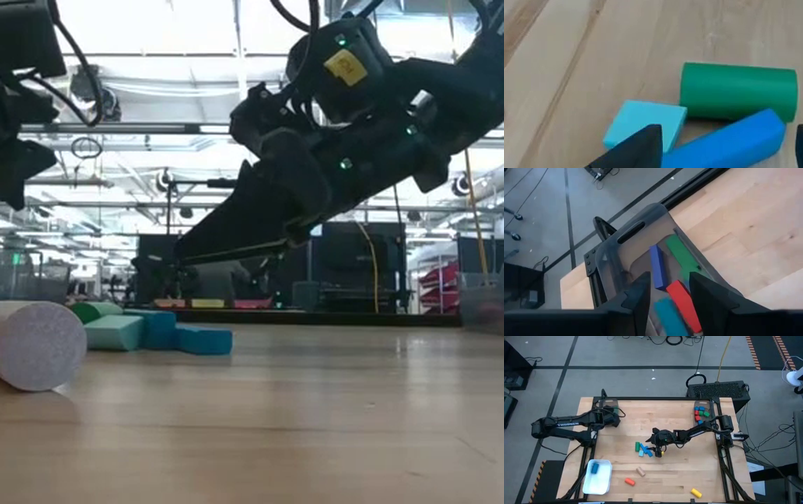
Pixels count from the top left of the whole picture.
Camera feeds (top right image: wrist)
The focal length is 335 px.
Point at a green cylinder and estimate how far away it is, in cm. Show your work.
Pixel: (739, 91)
Endpoints: (681, 90), (797, 97)
Size in the image = √((797 - 681)² + (97 - 90)²) = 116 px
Real size ≈ 6.0 cm
Depth = focal length × real size / size in the image = 335 × 6.0 / 116 = 17.3 cm
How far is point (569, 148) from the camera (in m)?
0.18
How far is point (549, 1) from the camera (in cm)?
26.9
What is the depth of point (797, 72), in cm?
21.4
